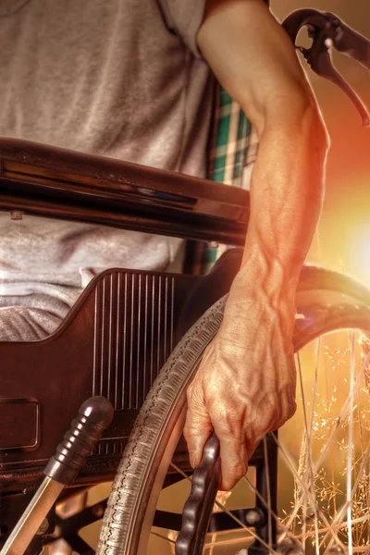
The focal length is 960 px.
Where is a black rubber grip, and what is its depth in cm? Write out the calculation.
Position in the image: (80, 439)
Edges: (55, 480), (105, 399)
Apparent span = sqrt((105 - 55)^2 + (480 - 399)^2) = 95 px
Actual span ≈ 8.0 cm
Distance = focal length * actual span / apparent span = 960 * 8.0 / 95 = 80.8 cm
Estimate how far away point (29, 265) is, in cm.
103.1
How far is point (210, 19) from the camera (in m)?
1.10
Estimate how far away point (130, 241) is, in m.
1.06
